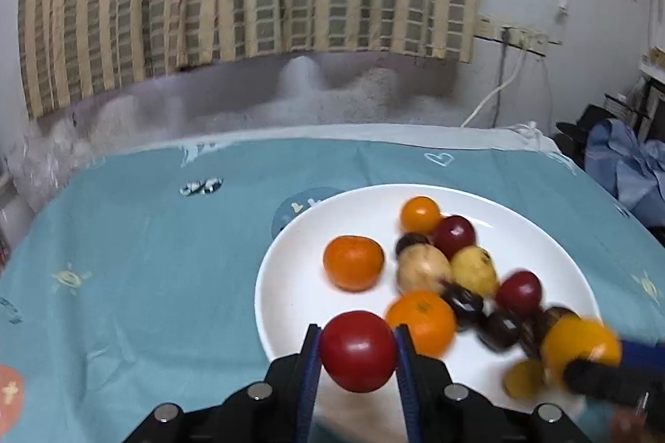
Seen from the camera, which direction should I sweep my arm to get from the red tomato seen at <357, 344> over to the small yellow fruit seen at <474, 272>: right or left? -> right
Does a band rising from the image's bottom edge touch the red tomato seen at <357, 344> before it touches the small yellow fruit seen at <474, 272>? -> yes
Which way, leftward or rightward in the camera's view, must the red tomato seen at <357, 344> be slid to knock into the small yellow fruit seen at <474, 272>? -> rightward
